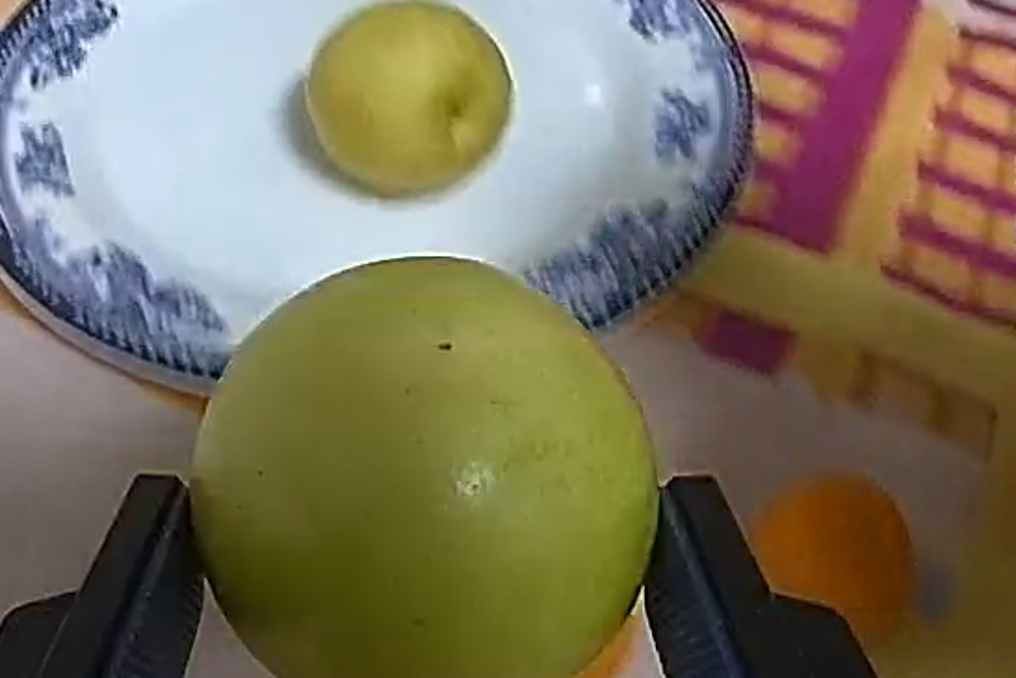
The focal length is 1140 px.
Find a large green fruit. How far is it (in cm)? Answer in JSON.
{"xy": [418, 480], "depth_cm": 9.3}
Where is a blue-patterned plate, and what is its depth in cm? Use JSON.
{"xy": [151, 195], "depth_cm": 29.5}
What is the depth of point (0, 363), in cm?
26.2
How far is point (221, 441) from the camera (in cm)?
10.4
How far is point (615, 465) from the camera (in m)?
0.10
